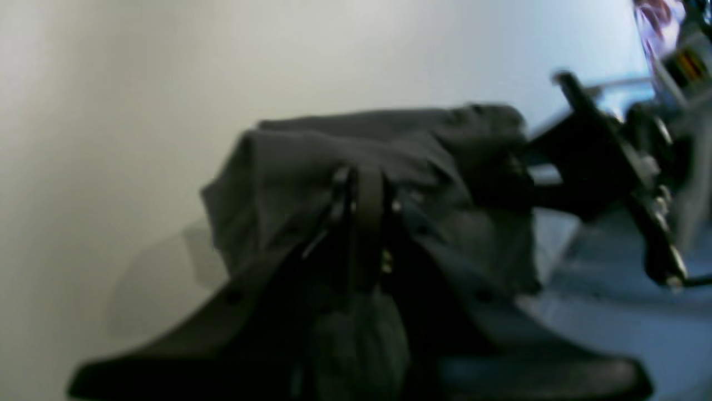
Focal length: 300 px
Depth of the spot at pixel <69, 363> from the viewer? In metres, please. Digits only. 0.117
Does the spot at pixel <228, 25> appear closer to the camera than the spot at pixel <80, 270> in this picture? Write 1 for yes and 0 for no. 0
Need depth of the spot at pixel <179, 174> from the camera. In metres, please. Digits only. 0.141
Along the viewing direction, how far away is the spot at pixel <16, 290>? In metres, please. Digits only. 0.110
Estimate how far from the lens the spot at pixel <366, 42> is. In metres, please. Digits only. 0.195
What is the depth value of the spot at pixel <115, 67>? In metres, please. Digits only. 0.129
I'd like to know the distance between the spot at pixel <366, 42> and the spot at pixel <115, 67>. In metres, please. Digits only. 0.136
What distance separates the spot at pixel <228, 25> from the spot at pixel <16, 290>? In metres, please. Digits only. 0.144
